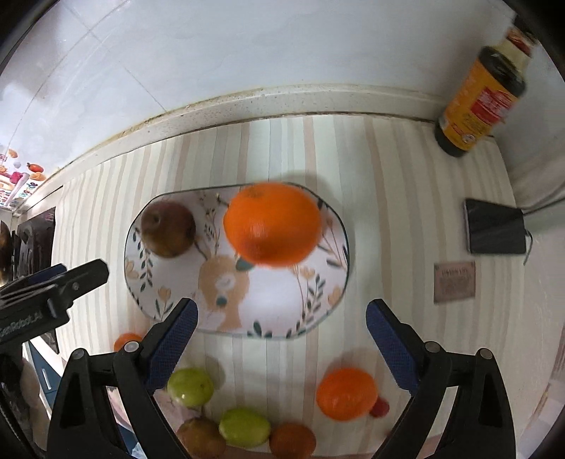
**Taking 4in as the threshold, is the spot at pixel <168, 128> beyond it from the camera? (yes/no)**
Yes

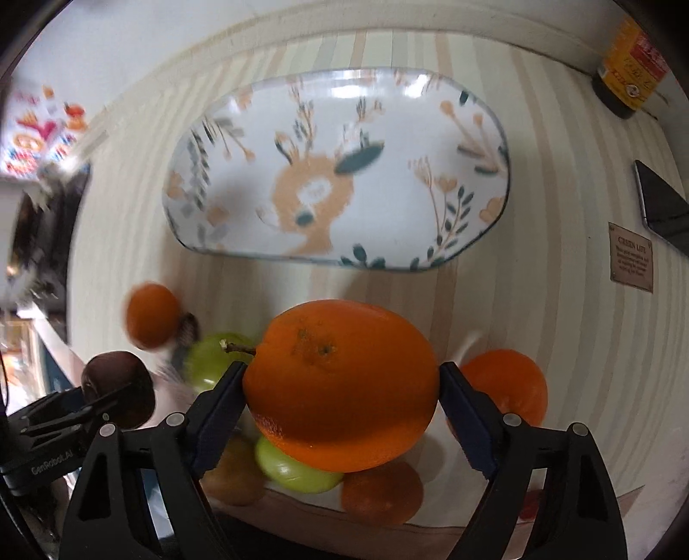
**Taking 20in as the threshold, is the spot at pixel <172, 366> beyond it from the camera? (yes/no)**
No

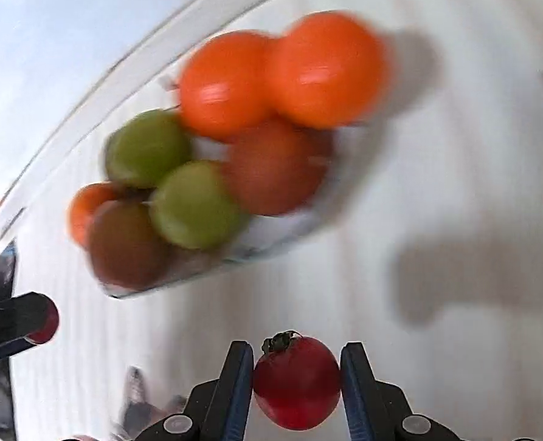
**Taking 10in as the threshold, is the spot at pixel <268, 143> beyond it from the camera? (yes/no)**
No

